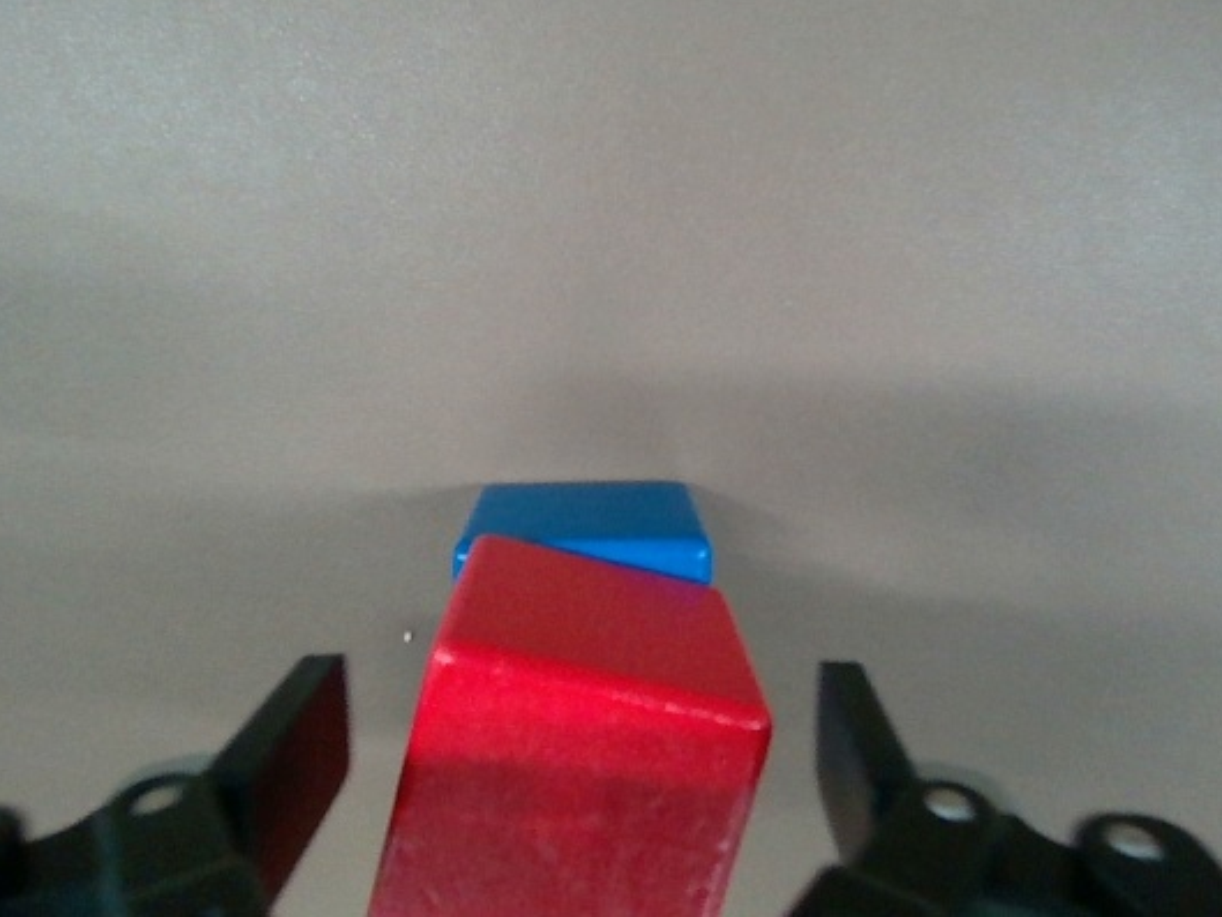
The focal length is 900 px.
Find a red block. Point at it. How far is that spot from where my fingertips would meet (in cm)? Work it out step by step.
Where the fingertips would meet: at (591, 692), depth: about 16.4 cm
Red block: at (594, 726), depth: about 12.4 cm
Forward = object depth - fingertip depth = 12.4 - 16.4 = -4.0 cm
Right of the fingertips: about 0.3 cm
Down from the fingertips: about -1.0 cm
Distance = sqrt(forward^2 + right^2 + down^2) = sqrt((-4.0)^2 + 0.3^2 + (-1.0)^2) = 4.1 cm
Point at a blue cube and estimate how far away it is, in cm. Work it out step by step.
Location: (641, 525)
Opposite edges: (468, 526), (704, 532)
Span in pixels = sqrt((704 - 468)^2 + (532 - 526)^2) = 236 px
Actual span: about 4.8 cm
Depth = focal length * actual span / span in pixels = 900 * 4.8 / 236 = 18.3 cm
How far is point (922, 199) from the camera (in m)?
0.21
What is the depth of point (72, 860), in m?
0.10
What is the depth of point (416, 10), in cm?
20.4
